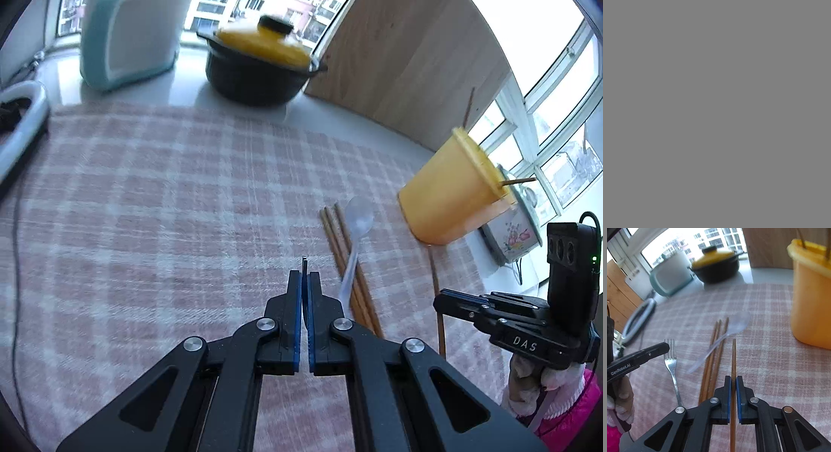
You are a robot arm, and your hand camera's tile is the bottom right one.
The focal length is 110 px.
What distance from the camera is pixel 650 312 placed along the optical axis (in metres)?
0.381

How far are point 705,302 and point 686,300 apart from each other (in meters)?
0.085

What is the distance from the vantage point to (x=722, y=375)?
0.555ft

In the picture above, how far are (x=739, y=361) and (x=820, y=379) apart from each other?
0.456 feet

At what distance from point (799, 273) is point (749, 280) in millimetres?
233

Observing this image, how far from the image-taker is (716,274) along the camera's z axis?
11.50 inches

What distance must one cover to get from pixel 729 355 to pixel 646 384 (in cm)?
22.9

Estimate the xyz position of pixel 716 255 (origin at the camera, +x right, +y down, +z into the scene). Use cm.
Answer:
(-1.8, -25.1, 25.5)

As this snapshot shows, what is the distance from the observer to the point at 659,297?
46.7 centimetres

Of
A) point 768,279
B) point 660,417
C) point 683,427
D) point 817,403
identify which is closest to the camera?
point 683,427

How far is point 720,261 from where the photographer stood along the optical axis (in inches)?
9.79

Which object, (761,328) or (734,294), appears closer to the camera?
(761,328)

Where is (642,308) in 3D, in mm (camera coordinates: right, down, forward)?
(-397, -170, 452)

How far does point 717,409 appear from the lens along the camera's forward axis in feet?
0.226

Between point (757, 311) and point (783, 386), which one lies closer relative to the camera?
point (783, 386)

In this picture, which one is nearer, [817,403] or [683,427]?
[683,427]

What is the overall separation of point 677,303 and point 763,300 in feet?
0.883

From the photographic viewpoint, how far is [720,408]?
70 millimetres

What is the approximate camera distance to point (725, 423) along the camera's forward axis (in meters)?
0.061

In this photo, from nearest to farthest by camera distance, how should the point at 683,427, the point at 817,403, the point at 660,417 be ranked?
the point at 683,427 → the point at 817,403 → the point at 660,417

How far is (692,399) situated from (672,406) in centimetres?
5.2

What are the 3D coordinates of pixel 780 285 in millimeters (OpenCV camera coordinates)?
(154, -147, 228)

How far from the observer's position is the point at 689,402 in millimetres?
165
